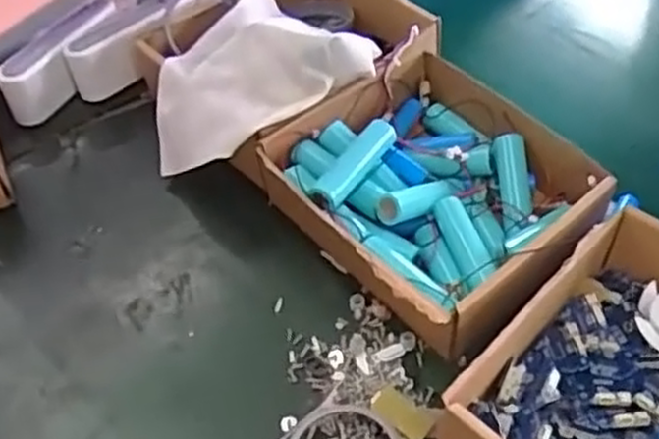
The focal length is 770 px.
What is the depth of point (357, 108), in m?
0.436
